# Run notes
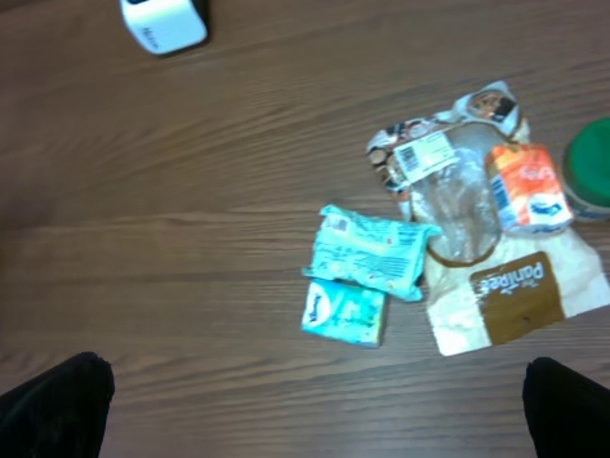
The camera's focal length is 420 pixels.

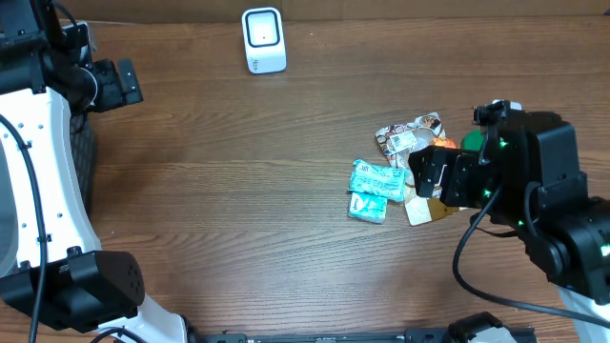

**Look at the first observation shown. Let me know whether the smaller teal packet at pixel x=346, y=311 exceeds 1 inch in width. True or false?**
True

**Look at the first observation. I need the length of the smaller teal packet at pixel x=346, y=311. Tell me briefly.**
In real life, the smaller teal packet at pixel x=346, y=311 is about 3.1 inches long.

